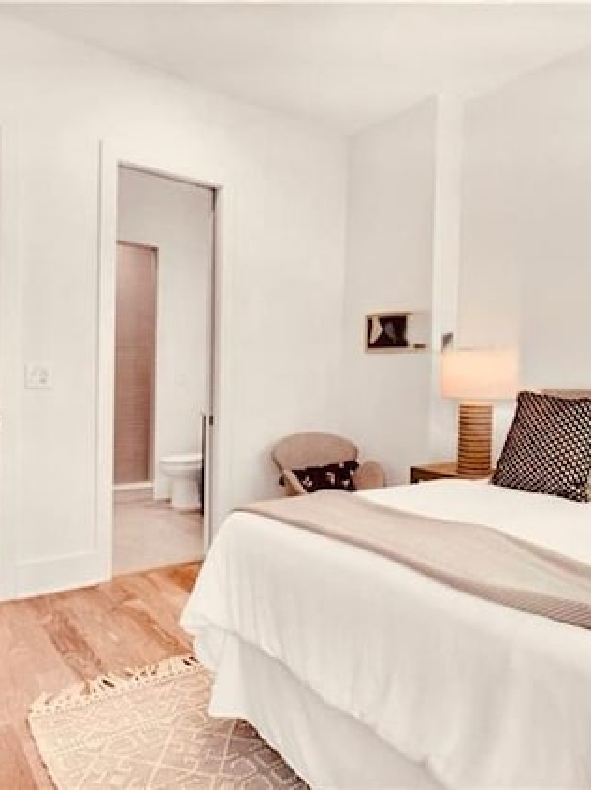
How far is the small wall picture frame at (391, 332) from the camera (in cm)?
397.9
